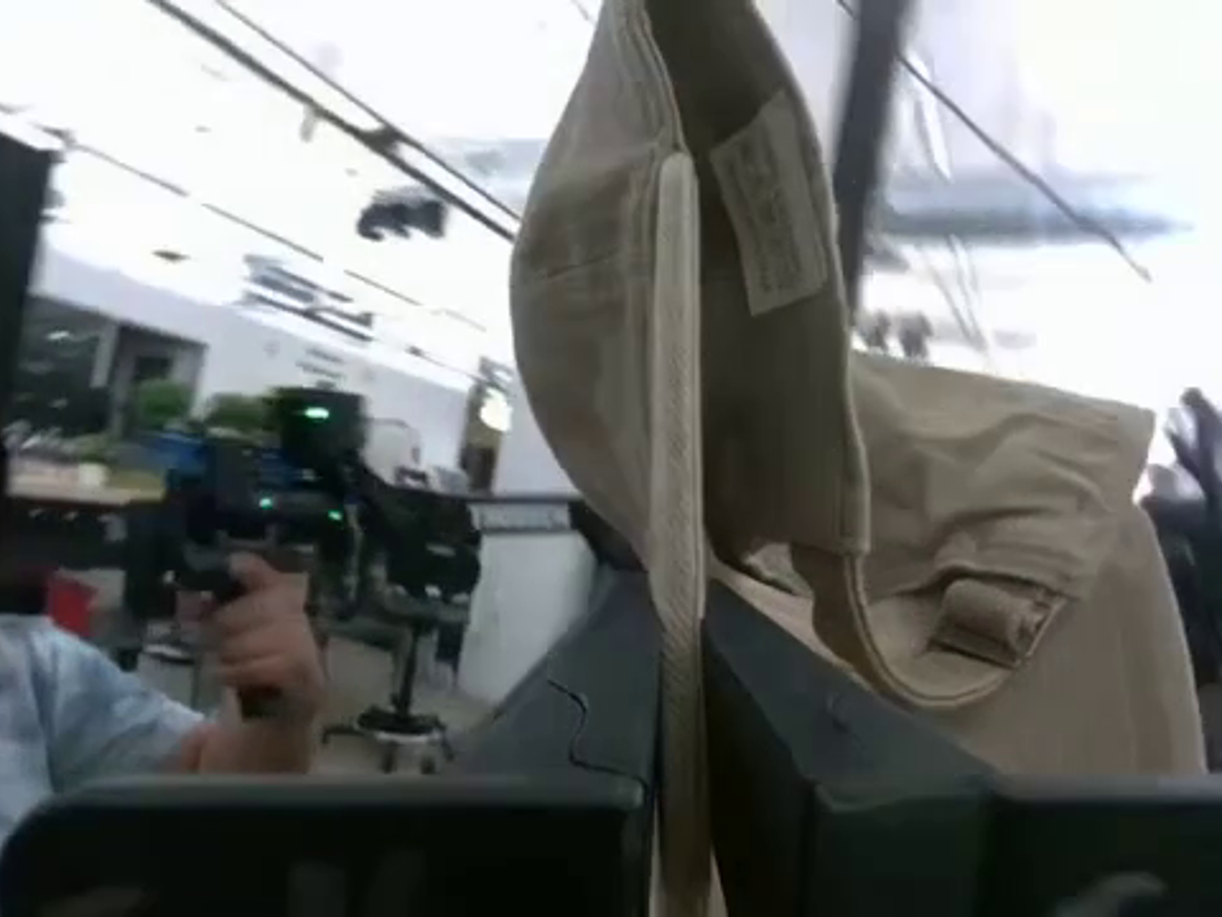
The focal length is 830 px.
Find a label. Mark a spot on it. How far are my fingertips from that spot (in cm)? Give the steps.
Where the fingertips would meet: at (671, 602), depth ~ 10.9 cm
Label: at (759, 166), depth ~ 13.0 cm
Forward = object depth - fingertip depth = 13.0 - 10.9 = 2.1 cm
Right of the fingertips ~ 1.6 cm
Down from the fingertips ~ -6.5 cm
Total distance = sqrt(forward**2 + right**2 + down**2) = sqrt(2.1**2 + 1.6**2 + (-6.5)**2) = 7.0 cm
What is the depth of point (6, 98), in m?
3.336
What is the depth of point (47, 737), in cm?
71.3
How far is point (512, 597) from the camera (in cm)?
435.3
